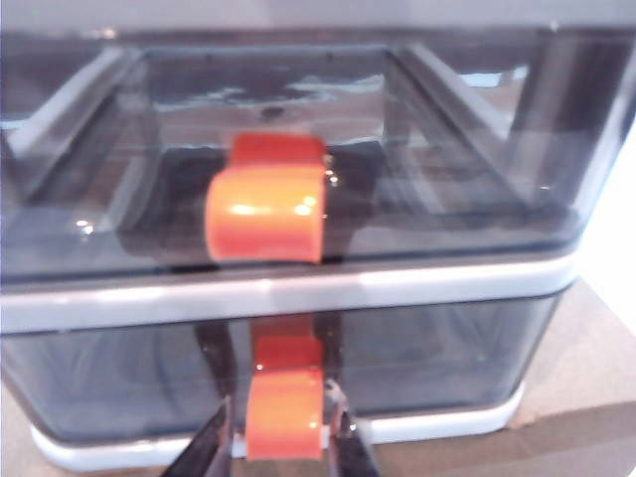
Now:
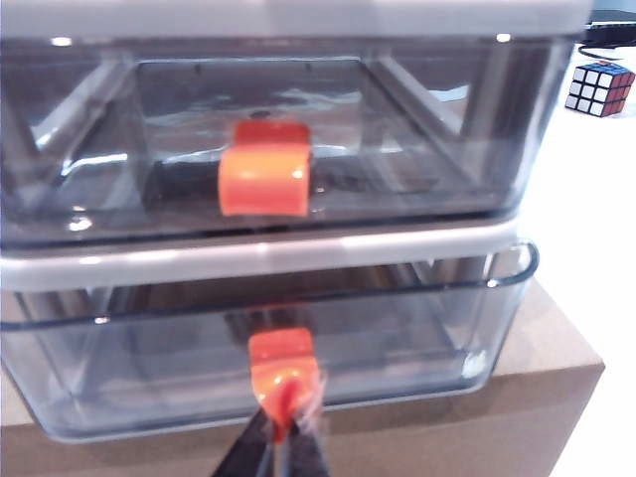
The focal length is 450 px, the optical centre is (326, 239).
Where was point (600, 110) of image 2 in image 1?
out of view
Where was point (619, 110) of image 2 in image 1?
out of view
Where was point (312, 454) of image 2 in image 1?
on the gripper
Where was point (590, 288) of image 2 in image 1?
out of view
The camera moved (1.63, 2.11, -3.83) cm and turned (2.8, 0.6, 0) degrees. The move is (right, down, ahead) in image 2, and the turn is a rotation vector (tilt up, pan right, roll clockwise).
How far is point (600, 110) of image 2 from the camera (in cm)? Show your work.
In image 1: out of view, so can't triangulate
Depth by eye: about 66.6 cm
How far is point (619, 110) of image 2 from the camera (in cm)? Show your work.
In image 1: out of view, so can't triangulate
Depth by eye: about 68.0 cm
